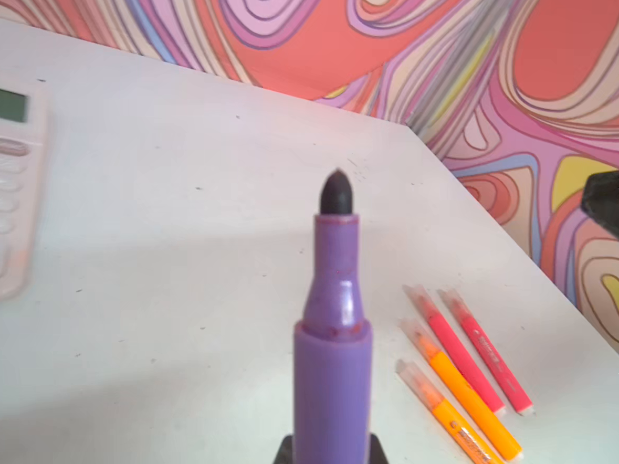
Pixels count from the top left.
> Which is nearest the camera out of the point at column 238, row 448 and the purple pen located at column 333, row 356?
The purple pen located at column 333, row 356
> The point at column 155, row 341 nearer to the lens than the point at column 60, row 127?
Yes
> what is the distance from camera to the point at column 481, row 77 minus the distance to the point at column 564, row 297
Approx. 18.3 cm
